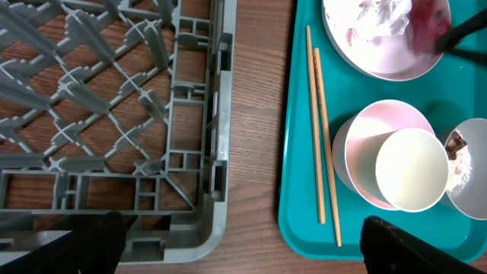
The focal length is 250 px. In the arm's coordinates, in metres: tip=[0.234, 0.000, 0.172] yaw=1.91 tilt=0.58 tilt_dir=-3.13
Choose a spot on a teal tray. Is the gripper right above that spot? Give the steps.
Teal tray: pixel (447, 93)
Spot straight below the gripper: (218, 195)
Offset right in the image: about 0.334 m
Offset up in the image: about 0.123 m
Image right, in the arm's axes = (cos(yaw), sin(yaw)) = (cos(1.91), sin(1.91)) = (-0.333, 0.943)
Image up, in the arm's axes = (-sin(yaw), cos(yaw)) = (-0.943, -0.333)
Move = offset right * image right + offset up * image up = 0.334 * (-0.333, 0.943) + 0.123 * (-0.943, -0.333) = (-0.227, 0.274) m
Goal = tip + move = (0.234, 0.000) + (-0.227, 0.274) = (0.007, 0.274) m
Distance to move = sqrt((-0.227)^2 + 0.274^2) = 0.356 m
Lined up (within 0.02 m)? 0.356 >= 0.02, so no
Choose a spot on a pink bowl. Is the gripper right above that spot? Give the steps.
Pink bowl: pixel (388, 116)
Spot straight below the gripper: (218, 195)
Offset right in the image: about 0.205 m
Offset up in the image: about 0.078 m
Image right, in the arm's axes = (cos(yaw), sin(yaw)) = (cos(1.91), sin(1.91)) = (-0.333, 0.943)
Image up, in the arm's axes = (-sin(yaw), cos(yaw)) = (-0.943, -0.333)
Move = offset right * image right + offset up * image up = 0.205 * (-0.333, 0.943) + 0.078 * (-0.943, -0.333) = (-0.142, 0.167) m
Goal = tip + move = (0.234, 0.000) + (-0.142, 0.167) = (0.092, 0.167) m
Distance to move = sqrt((-0.142)^2 + 0.167^2) = 0.219 m
Lined up (within 0.02 m)? 0.219 >= 0.02, so no
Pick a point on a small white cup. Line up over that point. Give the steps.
Small white cup: pixel (412, 164)
Spot straight below the gripper: (218, 195)
Offset right in the image: about 0.180 m
Offset up in the image: about 0.022 m
Image right, in the arm's axes = (cos(yaw), sin(yaw)) = (cos(1.91), sin(1.91)) = (-0.333, 0.943)
Image up, in the arm's axes = (-sin(yaw), cos(yaw)) = (-0.943, -0.333)
Move = offset right * image right + offset up * image up = 0.180 * (-0.333, 0.943) + 0.022 * (-0.943, -0.333) = (-0.081, 0.162) m
Goal = tip + move = (0.234, 0.000) + (-0.081, 0.162) = (0.153, 0.162) m
Distance to move = sqrt((-0.081)^2 + 0.162^2) = 0.181 m
Lined up before the move (within 0.02 m)? 0.181 >= 0.02, so no
